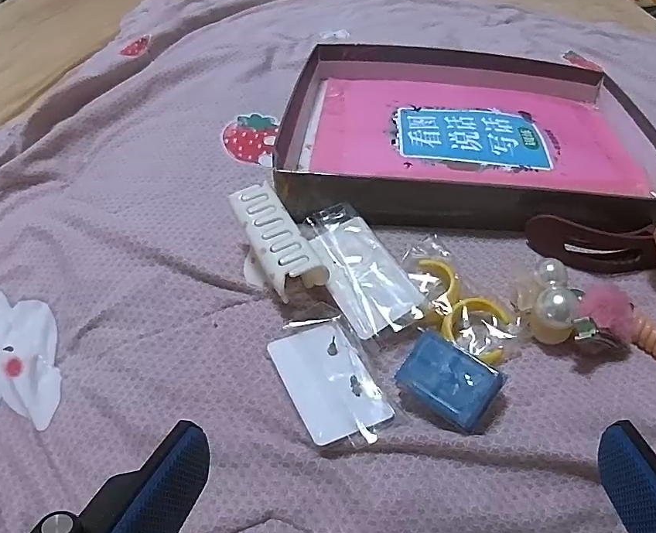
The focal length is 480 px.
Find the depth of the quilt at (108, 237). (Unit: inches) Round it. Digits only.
12
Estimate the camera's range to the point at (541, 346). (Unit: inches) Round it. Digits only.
9
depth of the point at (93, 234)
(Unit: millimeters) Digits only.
301
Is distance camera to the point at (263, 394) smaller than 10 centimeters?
no
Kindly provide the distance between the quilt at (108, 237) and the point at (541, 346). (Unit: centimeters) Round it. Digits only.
28
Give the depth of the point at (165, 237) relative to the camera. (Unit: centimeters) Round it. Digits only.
29
